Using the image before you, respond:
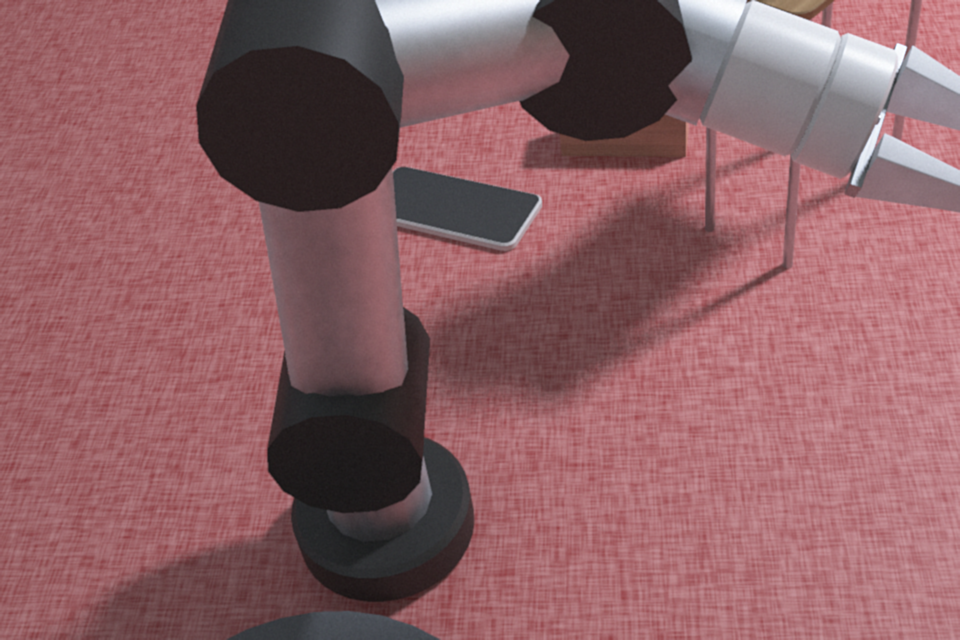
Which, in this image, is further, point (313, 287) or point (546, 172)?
point (546, 172)

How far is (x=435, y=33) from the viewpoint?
578 millimetres

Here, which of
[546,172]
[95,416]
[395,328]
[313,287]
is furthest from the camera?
[546,172]

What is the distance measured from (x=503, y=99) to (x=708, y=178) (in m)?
0.394

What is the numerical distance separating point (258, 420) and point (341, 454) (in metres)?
0.232

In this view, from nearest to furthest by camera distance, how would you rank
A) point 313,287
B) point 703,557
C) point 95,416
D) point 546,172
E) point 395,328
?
point 313,287 < point 395,328 < point 703,557 < point 95,416 < point 546,172

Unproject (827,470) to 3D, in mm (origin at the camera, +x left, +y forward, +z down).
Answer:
(-231, 836, 100)

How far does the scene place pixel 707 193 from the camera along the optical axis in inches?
38.95

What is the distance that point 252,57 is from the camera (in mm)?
526

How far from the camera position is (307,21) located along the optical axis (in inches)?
21.11

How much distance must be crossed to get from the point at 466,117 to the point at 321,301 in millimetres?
555

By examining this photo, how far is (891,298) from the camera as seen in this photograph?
940 mm

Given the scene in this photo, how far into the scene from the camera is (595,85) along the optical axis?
2.056 ft

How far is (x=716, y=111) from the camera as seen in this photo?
24.75 inches

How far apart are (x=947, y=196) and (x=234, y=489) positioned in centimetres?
51.4

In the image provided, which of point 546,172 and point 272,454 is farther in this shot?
point 546,172

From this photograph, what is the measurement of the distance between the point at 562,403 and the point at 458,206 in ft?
0.774

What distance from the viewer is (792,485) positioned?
830mm

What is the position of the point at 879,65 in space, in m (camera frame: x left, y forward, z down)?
(-0.194, 0.610, -0.124)

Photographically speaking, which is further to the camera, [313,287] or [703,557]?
[703,557]

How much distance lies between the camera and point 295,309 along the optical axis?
658 millimetres

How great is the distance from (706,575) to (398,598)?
7.68 inches

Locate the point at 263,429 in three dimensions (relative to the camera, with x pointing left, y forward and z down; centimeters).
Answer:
(15.9, 92.0, 8.0)
